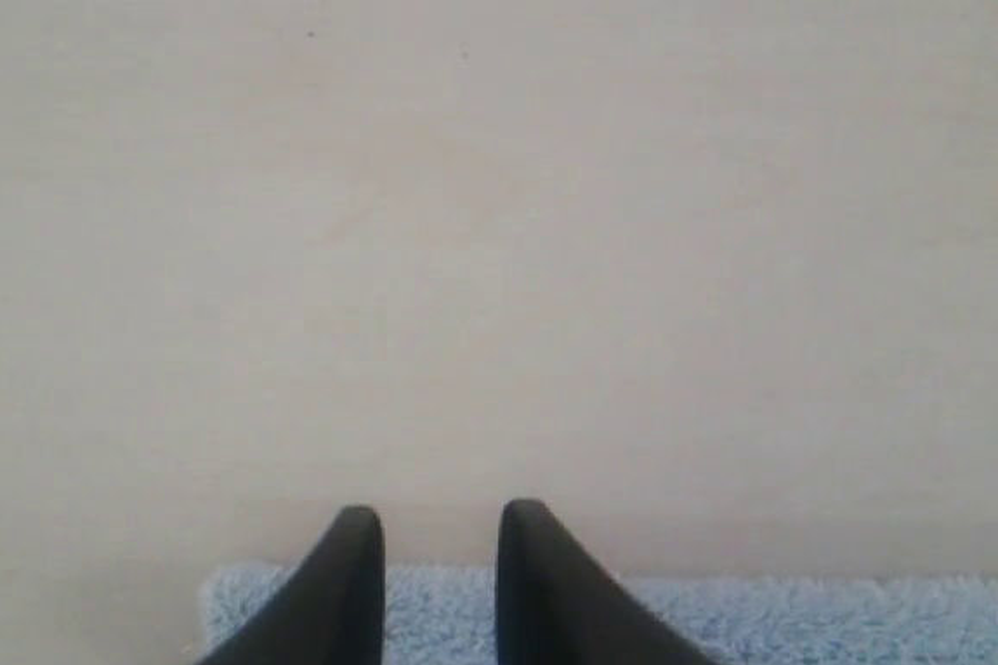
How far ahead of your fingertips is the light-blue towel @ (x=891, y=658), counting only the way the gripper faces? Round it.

0.03 m in the pointing direction.

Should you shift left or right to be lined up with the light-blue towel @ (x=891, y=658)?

That's right.

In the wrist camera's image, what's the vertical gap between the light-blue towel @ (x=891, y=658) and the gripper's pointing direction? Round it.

Around 0.03 m down, I think.

